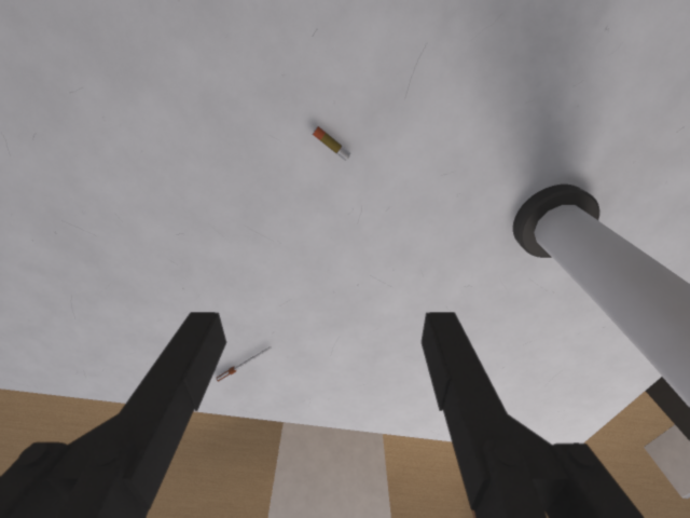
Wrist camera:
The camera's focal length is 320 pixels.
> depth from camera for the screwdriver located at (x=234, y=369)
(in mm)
It's roughly 531 mm from the lens.
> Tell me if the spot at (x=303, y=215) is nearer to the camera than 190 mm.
no
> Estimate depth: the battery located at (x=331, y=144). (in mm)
Close to 333 mm.
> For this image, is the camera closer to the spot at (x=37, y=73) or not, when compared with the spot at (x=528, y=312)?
yes
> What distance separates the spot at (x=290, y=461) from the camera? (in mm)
1642 mm, roughly.
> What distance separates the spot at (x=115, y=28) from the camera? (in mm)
The depth is 288 mm.
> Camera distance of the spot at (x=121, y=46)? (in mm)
I'd say 296 mm.
